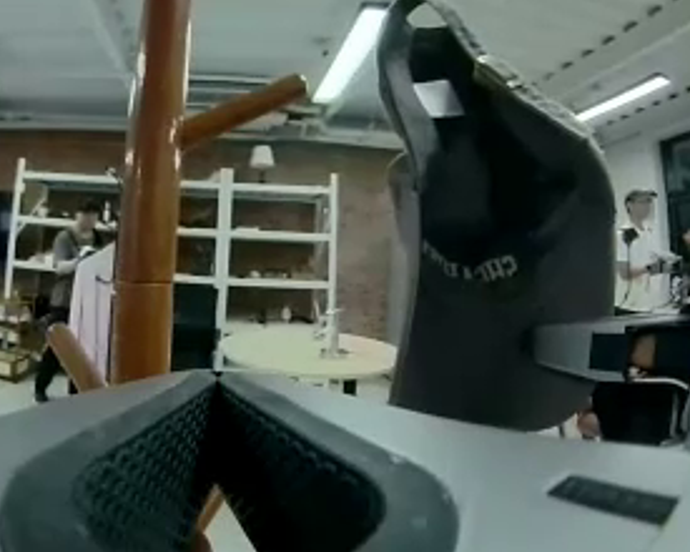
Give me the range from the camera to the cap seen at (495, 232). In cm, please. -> around 24.3cm
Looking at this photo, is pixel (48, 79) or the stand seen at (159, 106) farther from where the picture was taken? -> pixel (48, 79)
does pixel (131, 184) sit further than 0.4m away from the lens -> no
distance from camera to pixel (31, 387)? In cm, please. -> around 236.6cm
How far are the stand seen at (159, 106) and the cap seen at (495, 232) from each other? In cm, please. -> around 21.2cm
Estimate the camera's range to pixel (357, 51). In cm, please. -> around 214.0cm
